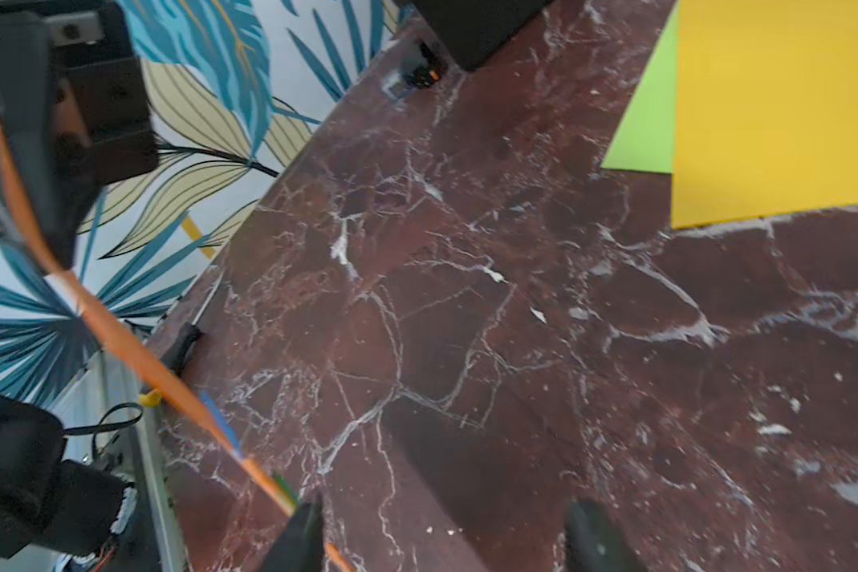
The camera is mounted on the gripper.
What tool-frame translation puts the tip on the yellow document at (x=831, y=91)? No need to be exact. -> right 23 centimeters; up 1 centimeter; forward 26 centimeters
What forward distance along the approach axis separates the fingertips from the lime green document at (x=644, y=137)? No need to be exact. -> 31 centimeters
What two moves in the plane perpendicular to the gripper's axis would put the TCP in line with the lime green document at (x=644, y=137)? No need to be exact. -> right 14 centimeters; down 4 centimeters
